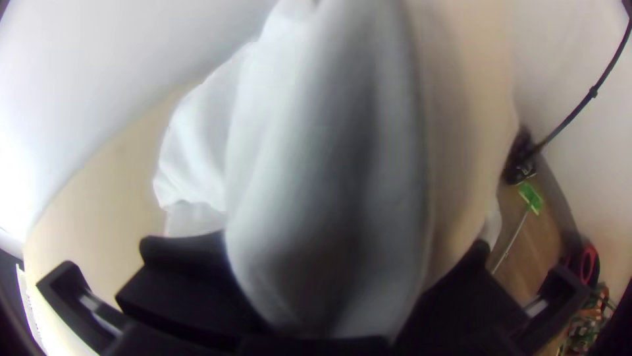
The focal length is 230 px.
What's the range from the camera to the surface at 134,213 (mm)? 199 millimeters.
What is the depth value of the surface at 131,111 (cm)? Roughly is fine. 36 centimeters.
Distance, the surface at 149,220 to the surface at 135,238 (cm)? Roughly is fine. 3 centimeters.
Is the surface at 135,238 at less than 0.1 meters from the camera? No.
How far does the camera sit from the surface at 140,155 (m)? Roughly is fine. 0.24 meters.
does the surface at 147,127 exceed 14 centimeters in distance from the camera Yes.
